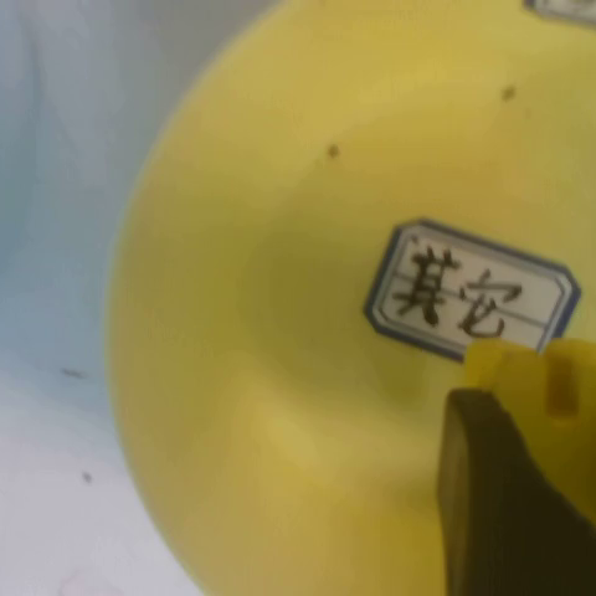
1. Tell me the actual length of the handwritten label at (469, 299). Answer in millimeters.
approx. 38 mm
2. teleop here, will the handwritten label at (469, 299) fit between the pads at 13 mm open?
no
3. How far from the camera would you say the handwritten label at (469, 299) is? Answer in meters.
approx. 0.148 m
